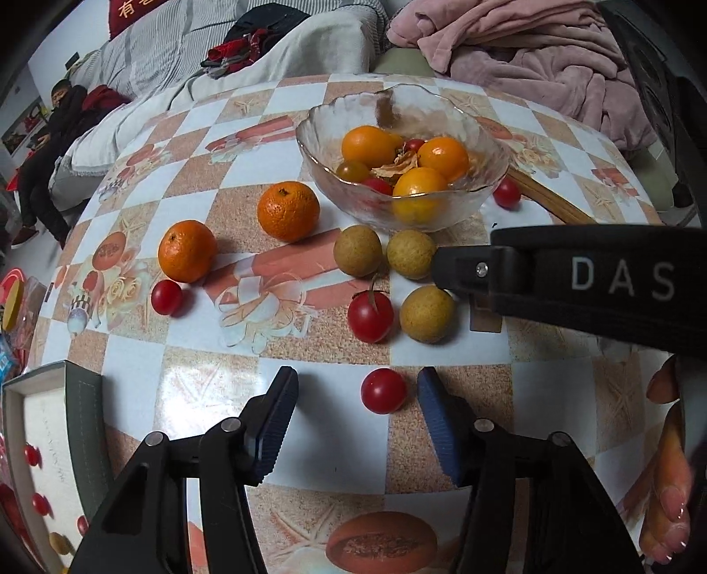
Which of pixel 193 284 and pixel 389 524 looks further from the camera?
pixel 193 284

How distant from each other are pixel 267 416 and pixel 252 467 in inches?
0.78

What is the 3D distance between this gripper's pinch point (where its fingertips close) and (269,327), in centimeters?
5.1

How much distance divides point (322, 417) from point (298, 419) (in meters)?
0.011

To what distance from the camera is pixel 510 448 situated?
0.062 m

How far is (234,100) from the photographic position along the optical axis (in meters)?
0.252

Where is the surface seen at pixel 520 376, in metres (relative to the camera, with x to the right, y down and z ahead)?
(0.087, 0.040, 0.122)

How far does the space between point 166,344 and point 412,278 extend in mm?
148

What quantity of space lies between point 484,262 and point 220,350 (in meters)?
0.133

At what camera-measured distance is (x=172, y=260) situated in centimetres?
12.8

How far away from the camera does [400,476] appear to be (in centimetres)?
10.6

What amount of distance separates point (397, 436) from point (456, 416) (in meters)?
0.043

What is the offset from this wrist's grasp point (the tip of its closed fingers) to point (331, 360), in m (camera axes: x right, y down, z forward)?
(-0.012, -0.006, -0.001)

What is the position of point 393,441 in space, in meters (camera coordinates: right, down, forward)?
(0.017, 0.064, 0.113)

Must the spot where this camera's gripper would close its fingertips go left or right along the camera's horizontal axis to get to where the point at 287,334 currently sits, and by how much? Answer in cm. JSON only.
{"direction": "left", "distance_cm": 3.5}

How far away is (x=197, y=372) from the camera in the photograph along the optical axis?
0.419 feet

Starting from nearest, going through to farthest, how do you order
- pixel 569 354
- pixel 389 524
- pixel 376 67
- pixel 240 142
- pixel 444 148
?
pixel 389 524 → pixel 569 354 → pixel 444 148 → pixel 240 142 → pixel 376 67

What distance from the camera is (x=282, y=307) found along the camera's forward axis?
142mm

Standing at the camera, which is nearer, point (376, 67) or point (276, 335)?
point (276, 335)

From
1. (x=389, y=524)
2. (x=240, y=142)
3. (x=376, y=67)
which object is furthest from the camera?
(x=376, y=67)

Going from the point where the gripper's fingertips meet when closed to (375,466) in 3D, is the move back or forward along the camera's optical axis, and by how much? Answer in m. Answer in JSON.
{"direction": "back", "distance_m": 0.022}

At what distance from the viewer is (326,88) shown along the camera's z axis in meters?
0.244

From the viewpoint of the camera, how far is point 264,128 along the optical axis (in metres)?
0.222

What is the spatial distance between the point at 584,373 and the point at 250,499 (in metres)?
0.198

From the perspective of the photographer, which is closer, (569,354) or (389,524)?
(389,524)

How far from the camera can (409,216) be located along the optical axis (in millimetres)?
128

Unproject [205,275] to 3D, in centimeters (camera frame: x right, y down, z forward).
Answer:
(-9.5, -1.7, 15.3)
